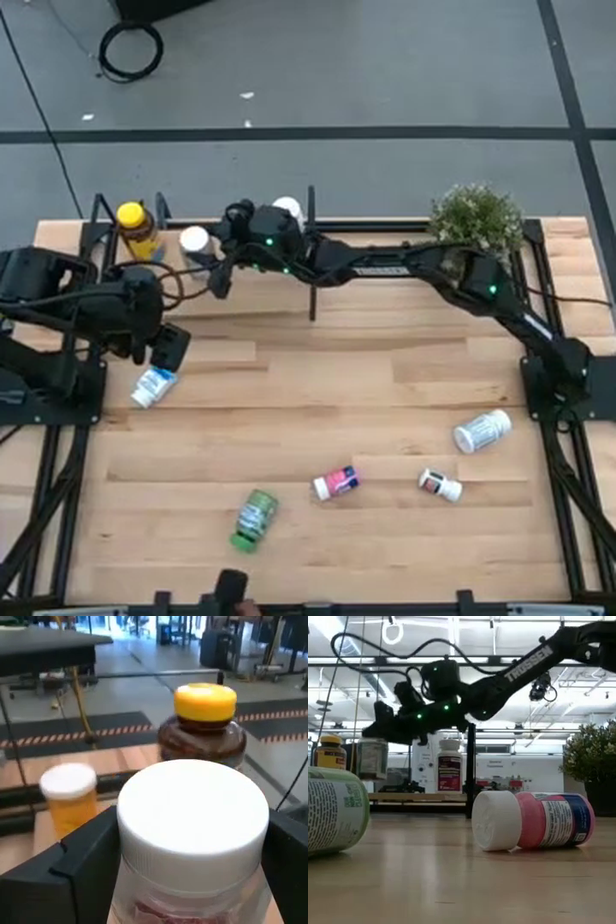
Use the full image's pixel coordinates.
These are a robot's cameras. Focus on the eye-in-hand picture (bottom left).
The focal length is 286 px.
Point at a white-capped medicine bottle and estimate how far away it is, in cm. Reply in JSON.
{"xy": [192, 814], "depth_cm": 8.7}
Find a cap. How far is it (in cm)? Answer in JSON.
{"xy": [148, 871], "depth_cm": 8.3}
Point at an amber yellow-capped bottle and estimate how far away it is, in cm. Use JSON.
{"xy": [203, 727], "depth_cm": 20.9}
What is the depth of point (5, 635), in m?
0.70
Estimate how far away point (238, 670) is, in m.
4.04
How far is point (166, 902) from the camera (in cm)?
8.6
